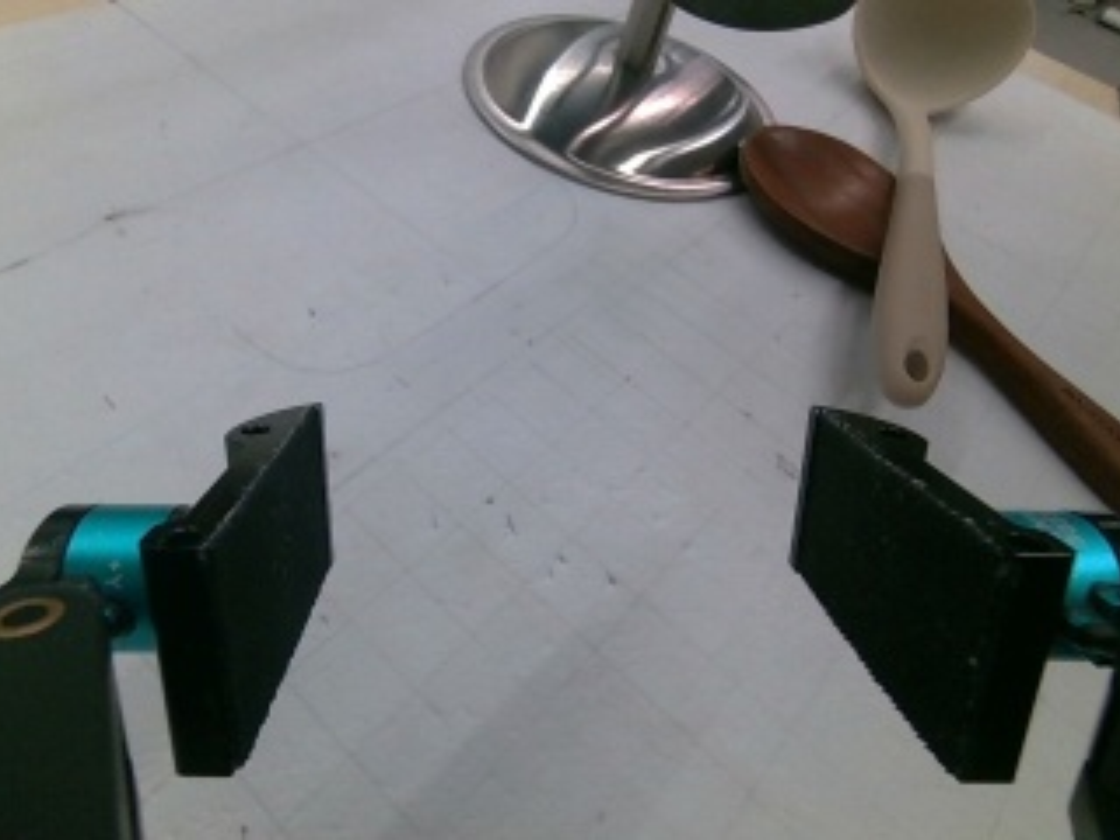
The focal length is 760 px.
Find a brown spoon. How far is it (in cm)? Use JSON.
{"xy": [817, 183], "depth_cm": 31.4}
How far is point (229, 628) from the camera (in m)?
0.07
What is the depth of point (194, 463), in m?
0.20
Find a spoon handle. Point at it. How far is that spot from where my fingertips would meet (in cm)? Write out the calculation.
Where the fingertips would meet: pixel (555, 470), depth ~ 11.4 cm
Spoon handle: pixel (1114, 463), depth ~ 24.5 cm
Ahead = object depth - fingertip depth = 24.5 - 11.4 = 13.1 cm
Right of the fingertips ~ 19.3 cm
Down from the fingertips ~ 0.7 cm
Straight-line distance = sqrt(ahead**2 + right**2 + down**2) = sqrt(13.1**2 + 19.3**2 + 0.7**2) = 23.3 cm
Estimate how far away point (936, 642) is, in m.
0.08
